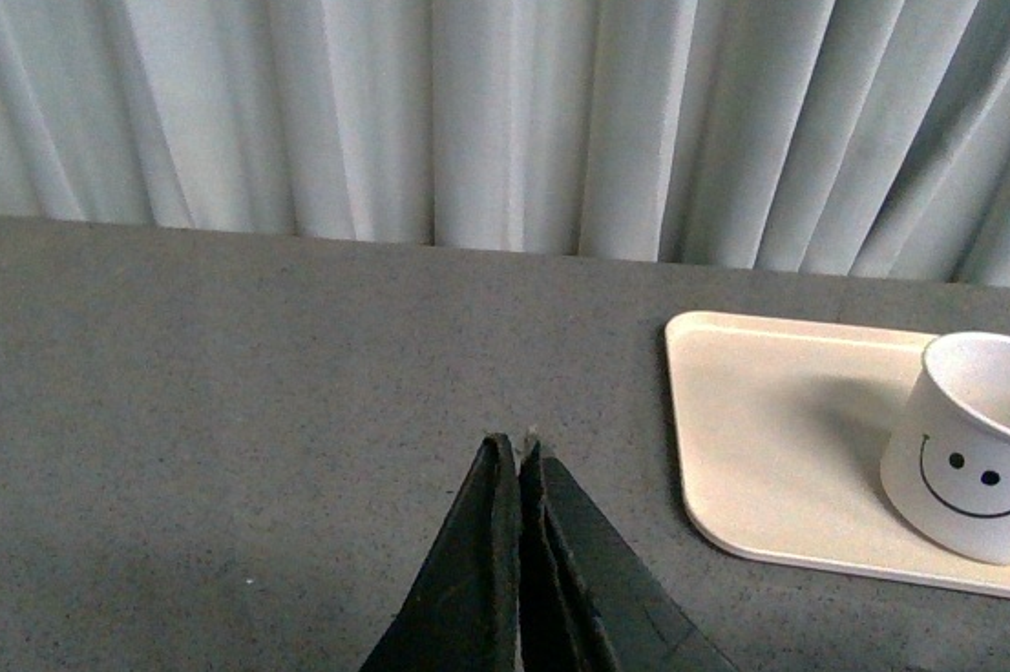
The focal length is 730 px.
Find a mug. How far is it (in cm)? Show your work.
Pixel: (954, 466)
Endpoints: (955, 333), (955, 550)
Apparent span = 550 - 333 = 217 px
Physical span: about 10.9 cm
Depth = focal length * physical span / apparent span = 730 * 10.9 / 217 = 36.7 cm
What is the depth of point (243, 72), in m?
0.608
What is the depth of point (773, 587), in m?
0.351
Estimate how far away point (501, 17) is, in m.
0.532
